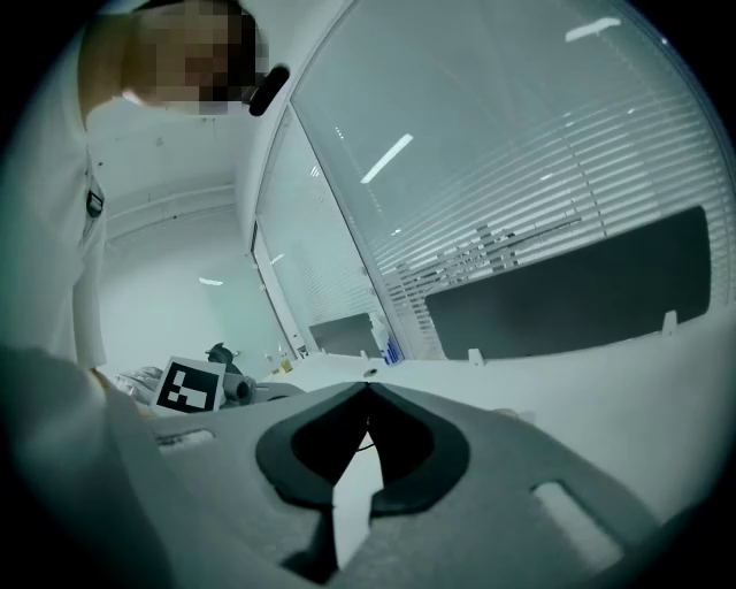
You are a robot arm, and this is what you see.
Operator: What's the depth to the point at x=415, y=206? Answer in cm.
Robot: Approximately 47.6 centimetres.
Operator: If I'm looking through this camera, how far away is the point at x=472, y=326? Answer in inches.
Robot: Looks like 17.3 inches.
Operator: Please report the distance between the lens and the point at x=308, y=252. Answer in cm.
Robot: 95.4 centimetres.
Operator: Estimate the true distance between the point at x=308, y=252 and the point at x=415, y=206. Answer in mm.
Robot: Somewhere around 682 millimetres.
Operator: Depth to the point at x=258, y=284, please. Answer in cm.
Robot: I'd estimate 207.8 centimetres.
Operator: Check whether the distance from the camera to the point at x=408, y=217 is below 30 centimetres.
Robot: no
